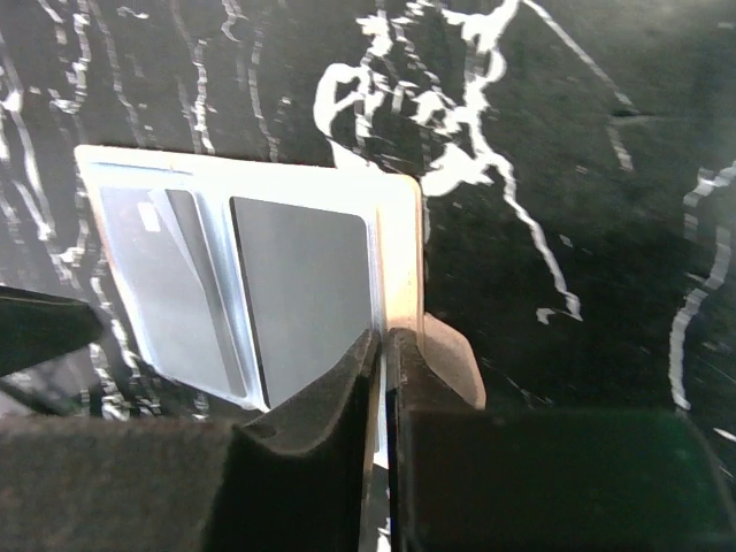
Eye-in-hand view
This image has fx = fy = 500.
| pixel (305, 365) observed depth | 18 centimeters |
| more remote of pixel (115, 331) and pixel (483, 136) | pixel (115, 331) |
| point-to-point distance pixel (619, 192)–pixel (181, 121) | 14 centimeters |
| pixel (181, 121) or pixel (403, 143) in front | pixel (403, 143) |
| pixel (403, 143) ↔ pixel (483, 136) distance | 2 centimeters |
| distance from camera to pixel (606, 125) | 10 centimeters |
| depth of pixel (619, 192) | 10 centimeters |
